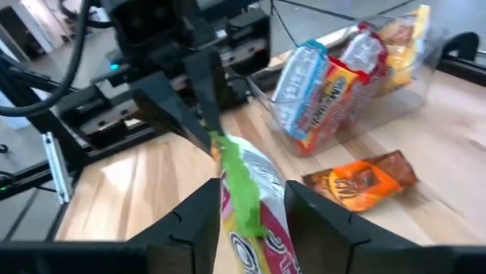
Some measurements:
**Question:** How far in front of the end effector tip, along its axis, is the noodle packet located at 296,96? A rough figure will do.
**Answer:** I'd say 26 cm.

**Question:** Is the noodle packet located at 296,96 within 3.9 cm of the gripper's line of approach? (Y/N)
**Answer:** N

